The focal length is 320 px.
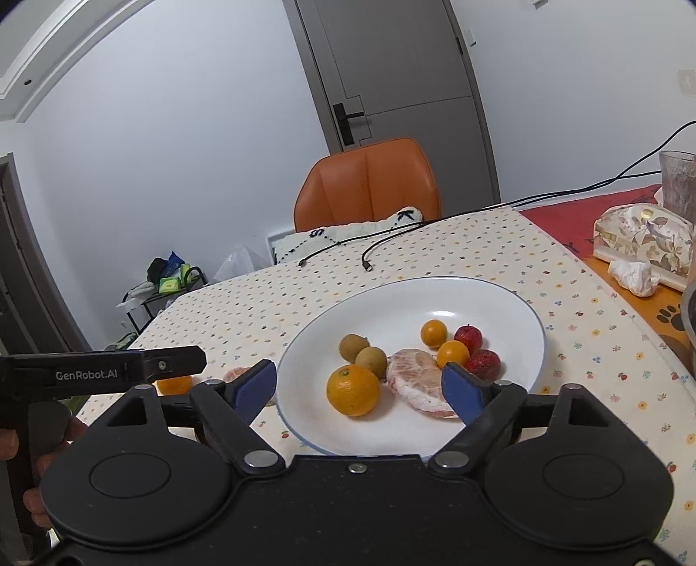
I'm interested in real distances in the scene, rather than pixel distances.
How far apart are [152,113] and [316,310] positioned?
197.2 cm

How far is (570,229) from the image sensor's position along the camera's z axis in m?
0.411

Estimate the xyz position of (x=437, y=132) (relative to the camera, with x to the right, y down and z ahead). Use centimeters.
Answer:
(43.5, -84.7, 159.1)

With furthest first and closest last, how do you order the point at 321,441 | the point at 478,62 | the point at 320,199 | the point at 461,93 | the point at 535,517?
1. the point at 461,93
2. the point at 478,62
3. the point at 320,199
4. the point at 321,441
5. the point at 535,517

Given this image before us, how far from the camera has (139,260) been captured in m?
1.918

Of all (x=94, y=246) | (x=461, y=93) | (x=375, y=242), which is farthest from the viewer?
(x=94, y=246)

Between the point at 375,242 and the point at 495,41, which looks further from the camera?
the point at 495,41

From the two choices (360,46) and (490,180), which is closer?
(360,46)

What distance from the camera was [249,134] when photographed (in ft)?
5.268

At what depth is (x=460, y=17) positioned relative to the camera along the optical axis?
1.227m

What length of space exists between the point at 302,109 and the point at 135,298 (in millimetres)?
1556

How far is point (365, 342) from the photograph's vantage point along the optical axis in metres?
0.280

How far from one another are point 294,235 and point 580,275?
84.9cm

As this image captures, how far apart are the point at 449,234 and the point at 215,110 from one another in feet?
5.534

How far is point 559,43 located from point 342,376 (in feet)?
3.805

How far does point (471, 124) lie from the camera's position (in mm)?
1561

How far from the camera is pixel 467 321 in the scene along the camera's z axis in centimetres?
27.8

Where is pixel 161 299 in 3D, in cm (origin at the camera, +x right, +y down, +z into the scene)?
(-127.4, 7.4, 183.6)

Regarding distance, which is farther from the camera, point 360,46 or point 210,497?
point 360,46

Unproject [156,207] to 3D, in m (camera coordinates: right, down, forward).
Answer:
(-1.301, -0.519, 1.763)

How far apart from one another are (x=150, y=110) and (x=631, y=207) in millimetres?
2251

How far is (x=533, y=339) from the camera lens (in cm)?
20.2

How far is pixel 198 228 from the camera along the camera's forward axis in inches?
72.24
